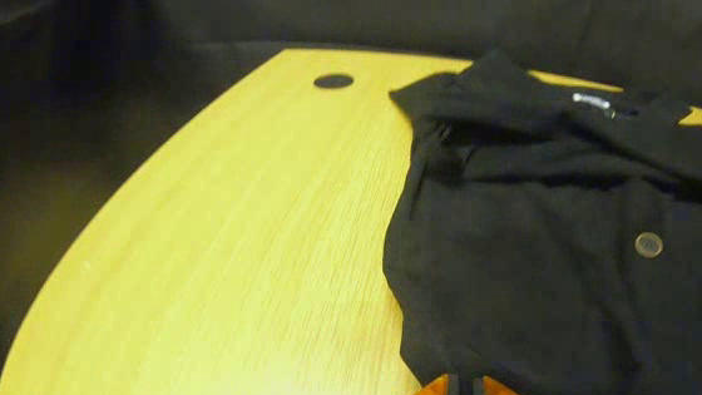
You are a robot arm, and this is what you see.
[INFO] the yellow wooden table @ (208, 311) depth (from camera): 23.5 centimetres
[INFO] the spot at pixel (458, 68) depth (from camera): 55.5 centimetres
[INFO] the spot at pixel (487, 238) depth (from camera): 25.5 centimetres
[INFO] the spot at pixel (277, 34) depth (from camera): 69.7 centimetres
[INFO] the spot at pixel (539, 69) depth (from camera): 63.1 centimetres
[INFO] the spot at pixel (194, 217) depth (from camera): 30.8 centimetres
